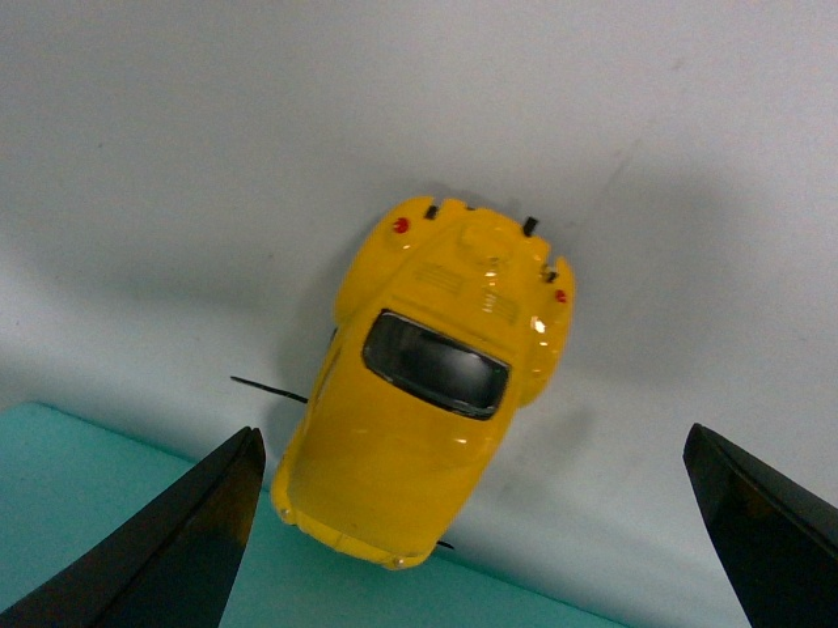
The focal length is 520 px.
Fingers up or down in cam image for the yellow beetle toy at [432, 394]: up
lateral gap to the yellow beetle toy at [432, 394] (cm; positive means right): -0.6
